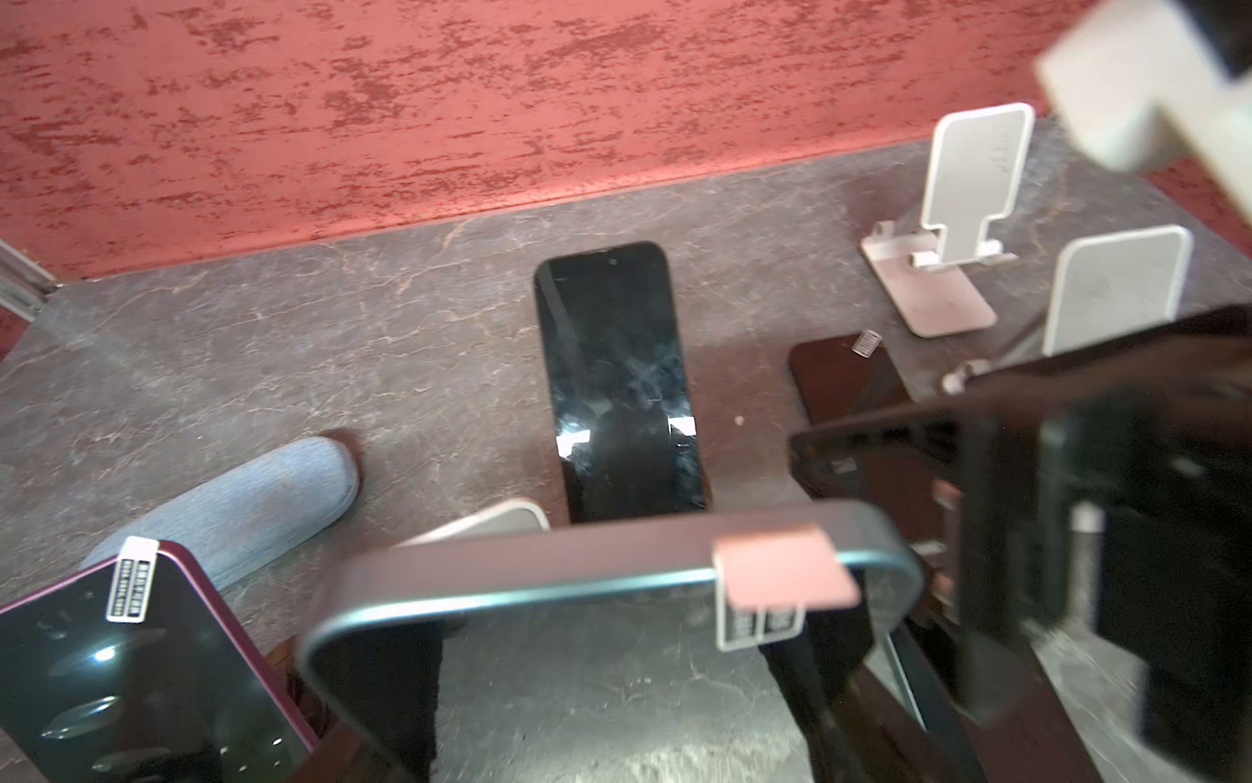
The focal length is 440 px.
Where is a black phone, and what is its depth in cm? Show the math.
Pixel: (628, 452)
Edge pixels: (550, 393), (685, 374)
Span in the image = sqrt((685 - 550)**2 + (393 - 374)**2) = 136 px
Actual span ~ 7.0 cm
Distance = focal length * actual span / span in the image = 440 * 7.0 / 136 = 22.6 cm
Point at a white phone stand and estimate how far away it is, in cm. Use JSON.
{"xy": [980, 172], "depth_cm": 30.7}
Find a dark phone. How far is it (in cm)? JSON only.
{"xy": [154, 699], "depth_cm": 16.9}
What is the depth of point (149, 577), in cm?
16.3
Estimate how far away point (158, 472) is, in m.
0.338
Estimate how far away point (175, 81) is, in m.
0.374
